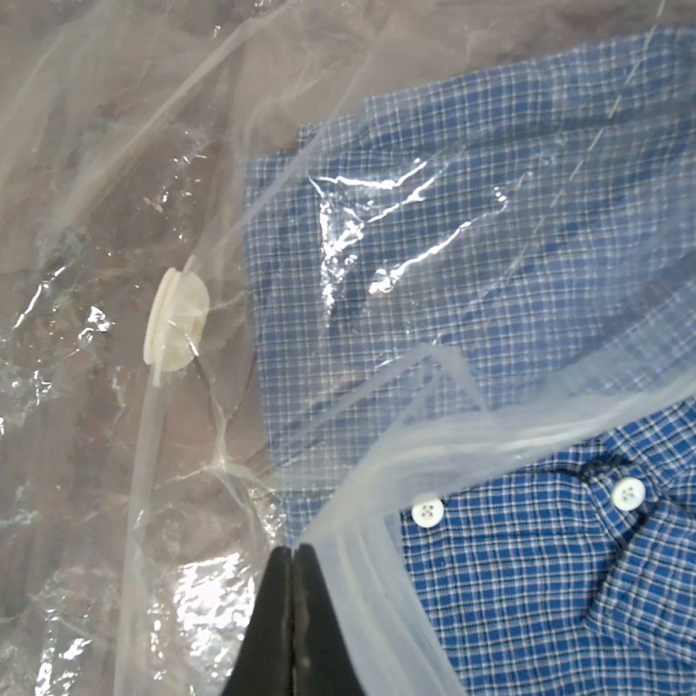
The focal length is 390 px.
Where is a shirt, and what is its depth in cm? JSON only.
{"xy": [467, 218], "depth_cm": 17.1}
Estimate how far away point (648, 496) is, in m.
0.151
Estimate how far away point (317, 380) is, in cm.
18.2
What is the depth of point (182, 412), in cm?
19.0
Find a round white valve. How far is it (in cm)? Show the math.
Pixel: (181, 305)
Edge pixels: (148, 321), (201, 336)
Apparent size = √((201 − 148)² + (336 − 321)²) = 55 px
Physical size ≈ 2.7 cm
Depth = focal length × physical size ÷ apparent size = 390 × 2.7 ÷ 55 = 19.1 cm
